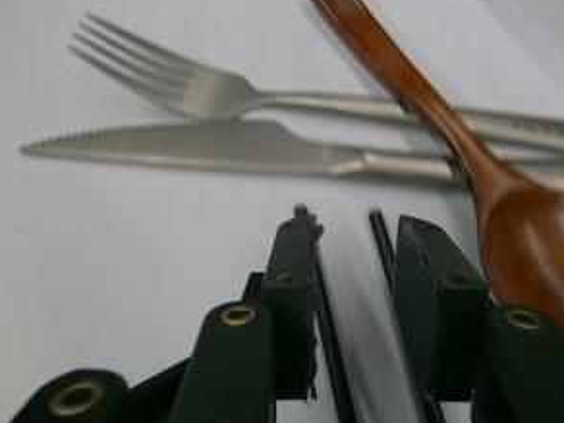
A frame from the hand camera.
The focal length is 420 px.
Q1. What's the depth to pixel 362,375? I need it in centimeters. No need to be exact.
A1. 12

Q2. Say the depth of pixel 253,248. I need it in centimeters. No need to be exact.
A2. 14

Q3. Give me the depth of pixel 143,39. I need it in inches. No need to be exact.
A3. 7

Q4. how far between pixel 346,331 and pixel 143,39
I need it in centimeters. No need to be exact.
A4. 15

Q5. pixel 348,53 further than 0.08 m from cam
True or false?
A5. true

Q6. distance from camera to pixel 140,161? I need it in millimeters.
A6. 155

